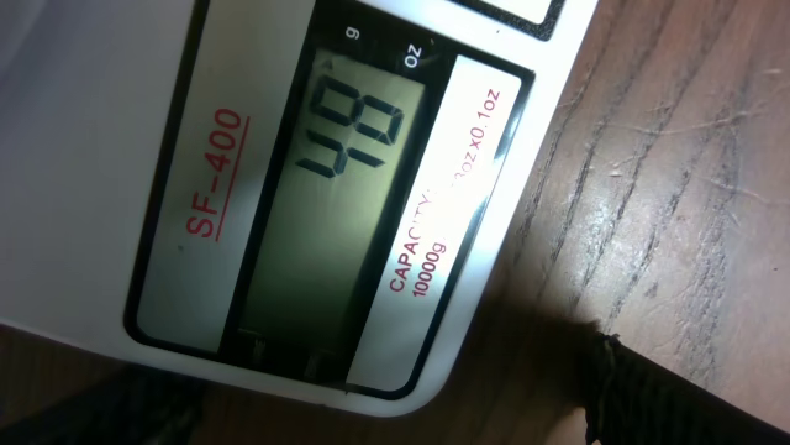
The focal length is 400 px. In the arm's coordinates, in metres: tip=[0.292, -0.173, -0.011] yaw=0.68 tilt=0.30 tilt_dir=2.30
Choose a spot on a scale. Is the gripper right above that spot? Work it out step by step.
Scale: pixel (269, 152)
Going straight down, the gripper lands at: (393, 365)
Offset right in the image: about -0.022 m
Offset up in the image: about 0.050 m
Image right, in the arm's axes = (cos(yaw), sin(yaw)) = (cos(0.68), sin(0.68)) = (0.778, 0.629)
Image up, in the arm's axes = (-sin(yaw), cos(yaw)) = (-0.629, 0.778)
Move = offset right * image right + offset up * image up = -0.022 * (0.778, 0.629) + 0.050 * (-0.629, 0.778) = (-0.049, 0.025) m
Goal = tip + move = (0.292, -0.173) + (-0.049, 0.025) = (0.243, -0.148) m
Length of the move = sqrt((-0.049)^2 + 0.025^2) = 0.055 m
Lined up (within 0.02 m)? 0.055 >= 0.02, so no
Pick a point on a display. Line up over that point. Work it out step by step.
Display: pixel (361, 103)
Going straight down, the gripper lands at: (393, 365)
Offset right in the image: about -0.006 m
Offset up in the image: about 0.058 m
Image right, in the arm's axes = (cos(yaw), sin(yaw)) = (cos(0.68), sin(0.68)) = (0.778, 0.629)
Image up, in the arm's axes = (-sin(yaw), cos(yaw)) = (-0.629, 0.778)
Move = offset right * image right + offset up * image up = -0.006 * (0.778, 0.629) + 0.058 * (-0.629, 0.778) = (-0.041, 0.041) m
Goal = tip + move = (0.292, -0.173) + (-0.041, 0.041) = (0.251, -0.132) m
Length of the move = sqrt((-0.041)^2 + 0.041^2) = 0.058 m
Lined up before the move (within 0.02 m)? 0.058 >= 0.02, so no
